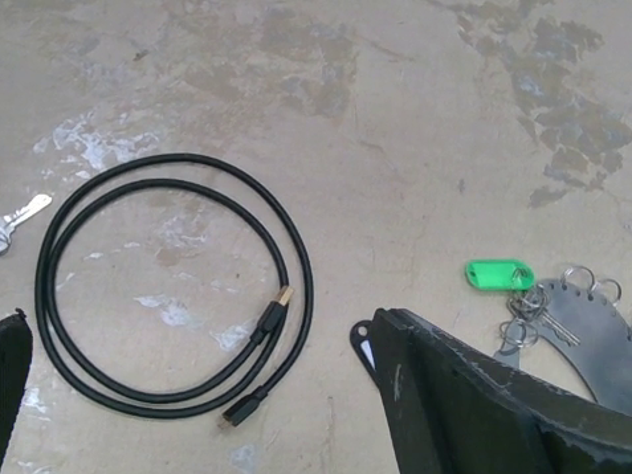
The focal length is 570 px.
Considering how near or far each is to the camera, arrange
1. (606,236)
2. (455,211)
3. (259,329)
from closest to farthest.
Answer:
(259,329)
(455,211)
(606,236)

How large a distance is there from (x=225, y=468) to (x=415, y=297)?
0.159 meters

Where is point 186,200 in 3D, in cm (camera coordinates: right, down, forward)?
(-8.3, -2.3, 35.5)

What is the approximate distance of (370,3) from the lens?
0.437 metres

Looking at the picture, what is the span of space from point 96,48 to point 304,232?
187mm

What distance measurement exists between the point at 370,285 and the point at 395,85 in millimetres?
151

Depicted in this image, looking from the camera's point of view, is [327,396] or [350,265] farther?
[350,265]

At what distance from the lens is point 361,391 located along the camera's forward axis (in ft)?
1.166

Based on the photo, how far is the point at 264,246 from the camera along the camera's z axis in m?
0.362

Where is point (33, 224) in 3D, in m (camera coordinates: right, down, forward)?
(-0.170, -0.008, 0.324)

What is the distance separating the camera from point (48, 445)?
29.8 cm

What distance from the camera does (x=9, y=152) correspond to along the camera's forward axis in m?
0.332

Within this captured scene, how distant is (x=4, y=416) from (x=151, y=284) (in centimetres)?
22.6

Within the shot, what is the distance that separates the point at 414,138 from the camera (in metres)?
0.415

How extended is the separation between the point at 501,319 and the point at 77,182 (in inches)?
11.38

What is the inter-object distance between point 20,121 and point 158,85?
0.302ft

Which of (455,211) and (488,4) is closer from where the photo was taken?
(455,211)

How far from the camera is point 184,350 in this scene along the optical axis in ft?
1.087

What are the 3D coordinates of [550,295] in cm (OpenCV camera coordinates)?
(15.6, 3.9, 40.8)

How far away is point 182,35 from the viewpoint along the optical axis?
15.19 inches

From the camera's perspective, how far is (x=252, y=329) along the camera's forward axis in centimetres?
34.5

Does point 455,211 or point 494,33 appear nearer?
point 455,211

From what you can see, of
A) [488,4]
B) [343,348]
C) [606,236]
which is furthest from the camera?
[488,4]
